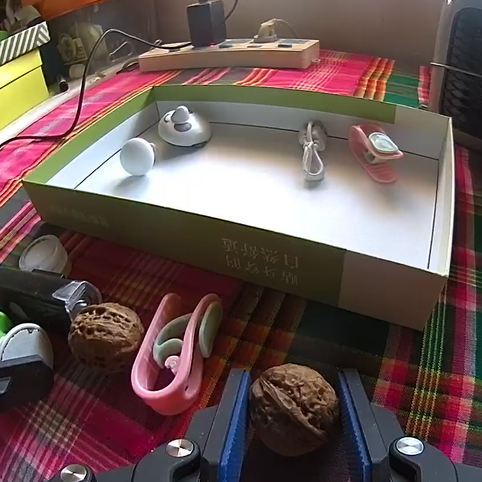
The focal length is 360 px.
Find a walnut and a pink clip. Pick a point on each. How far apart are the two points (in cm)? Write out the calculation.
Walnut: pixel (293, 404), depth: about 10.1 cm
Pink clip: pixel (180, 394), depth: about 11.2 cm
Difference across the image: about 3.7 cm
Depth difference = 11.2 - 10.1 = 1.1 cm
Distance = sqrt(difference across the image^2 + depth difference^2) = sqrt(3.7^2 + 1.1^2) = 3.9 cm
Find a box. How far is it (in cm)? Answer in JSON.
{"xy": [232, 205], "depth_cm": 19.4}
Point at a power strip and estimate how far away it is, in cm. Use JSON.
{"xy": [235, 53], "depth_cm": 37.4}
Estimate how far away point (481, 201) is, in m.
0.199
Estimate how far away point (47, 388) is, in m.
0.114
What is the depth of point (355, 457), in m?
0.083
